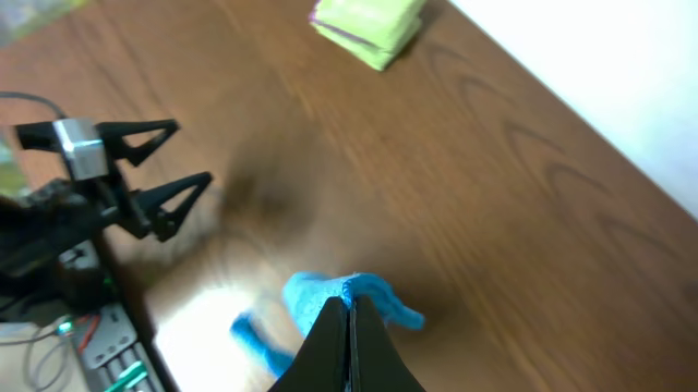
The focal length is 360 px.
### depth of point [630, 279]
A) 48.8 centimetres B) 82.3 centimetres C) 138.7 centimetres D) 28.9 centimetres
A)

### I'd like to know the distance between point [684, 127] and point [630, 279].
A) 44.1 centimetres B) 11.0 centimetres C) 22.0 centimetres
C)

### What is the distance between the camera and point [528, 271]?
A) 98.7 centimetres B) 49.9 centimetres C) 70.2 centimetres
B)

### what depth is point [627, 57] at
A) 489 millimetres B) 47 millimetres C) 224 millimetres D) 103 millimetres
A)

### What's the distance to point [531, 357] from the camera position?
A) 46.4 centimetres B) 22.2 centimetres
A)

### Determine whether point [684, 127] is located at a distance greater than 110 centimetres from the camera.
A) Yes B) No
B)

